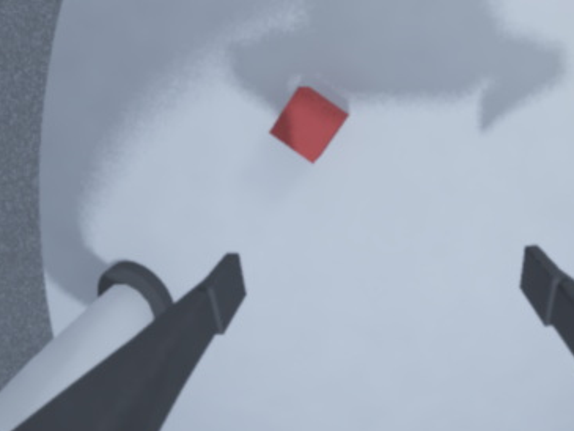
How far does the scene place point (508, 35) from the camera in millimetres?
228

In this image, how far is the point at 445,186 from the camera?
0.277 m

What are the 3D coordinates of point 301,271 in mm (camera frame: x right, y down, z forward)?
(11, 48, 329)

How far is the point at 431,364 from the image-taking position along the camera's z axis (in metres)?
0.332

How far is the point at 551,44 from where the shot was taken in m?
0.220

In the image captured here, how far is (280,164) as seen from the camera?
0.303m

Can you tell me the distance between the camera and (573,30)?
0.211 metres

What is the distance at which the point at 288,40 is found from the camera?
271 millimetres

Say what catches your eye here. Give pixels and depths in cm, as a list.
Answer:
- block [309,123]: 25.0 cm

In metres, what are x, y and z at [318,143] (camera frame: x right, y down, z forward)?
(0.020, -0.047, 0.253)

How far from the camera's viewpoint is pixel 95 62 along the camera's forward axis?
317 millimetres
